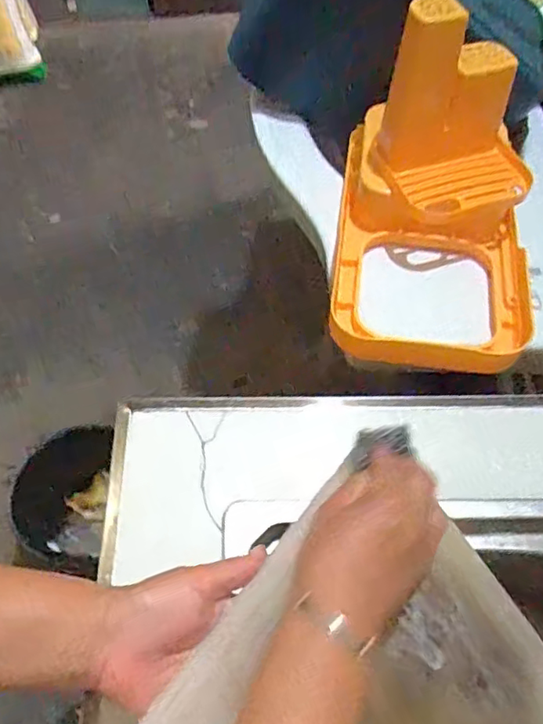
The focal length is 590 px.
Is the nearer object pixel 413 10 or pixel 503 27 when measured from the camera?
pixel 413 10

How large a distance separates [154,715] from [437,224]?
0.51 metres

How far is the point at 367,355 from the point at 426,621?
0.804ft

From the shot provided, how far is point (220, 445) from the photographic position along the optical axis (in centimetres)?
51.9

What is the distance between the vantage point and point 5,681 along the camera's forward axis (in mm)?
315

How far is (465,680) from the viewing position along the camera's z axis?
0.45m

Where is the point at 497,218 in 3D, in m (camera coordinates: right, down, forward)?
(0.241, -0.153, 0.634)

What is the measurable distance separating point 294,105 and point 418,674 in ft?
2.22

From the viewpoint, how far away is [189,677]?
0.35 m

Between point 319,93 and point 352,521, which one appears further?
point 319,93

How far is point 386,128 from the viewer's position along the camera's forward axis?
60.7 cm

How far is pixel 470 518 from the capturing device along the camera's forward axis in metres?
0.48

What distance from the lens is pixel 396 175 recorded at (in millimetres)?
623

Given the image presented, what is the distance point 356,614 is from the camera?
1.071ft

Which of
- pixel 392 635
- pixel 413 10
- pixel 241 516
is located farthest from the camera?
pixel 413 10

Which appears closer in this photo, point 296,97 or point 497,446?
point 497,446

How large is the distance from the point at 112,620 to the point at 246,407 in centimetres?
23.7

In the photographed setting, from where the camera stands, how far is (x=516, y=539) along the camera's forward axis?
48.7cm

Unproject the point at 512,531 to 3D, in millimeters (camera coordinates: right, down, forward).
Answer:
(203, 143, 488)

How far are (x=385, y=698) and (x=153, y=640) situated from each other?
18.2cm

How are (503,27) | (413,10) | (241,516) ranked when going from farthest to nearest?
1. (503,27)
2. (413,10)
3. (241,516)

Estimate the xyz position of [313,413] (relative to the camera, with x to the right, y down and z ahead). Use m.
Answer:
(0.039, 0.047, 0.535)

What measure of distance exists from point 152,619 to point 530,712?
1.160 feet
